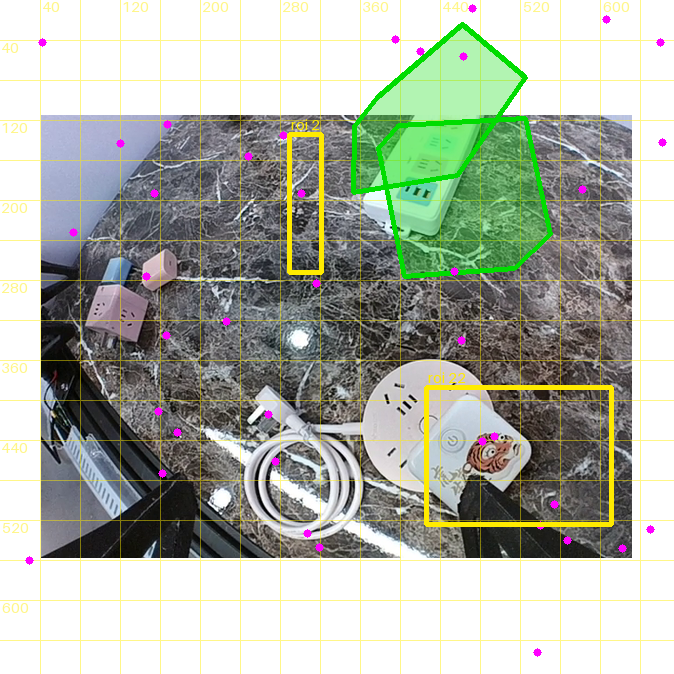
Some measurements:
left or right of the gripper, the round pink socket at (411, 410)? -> right
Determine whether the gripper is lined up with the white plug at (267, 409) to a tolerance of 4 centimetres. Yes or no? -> no
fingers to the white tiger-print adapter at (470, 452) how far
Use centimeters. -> 9.7
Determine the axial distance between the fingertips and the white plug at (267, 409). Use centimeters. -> 13.9
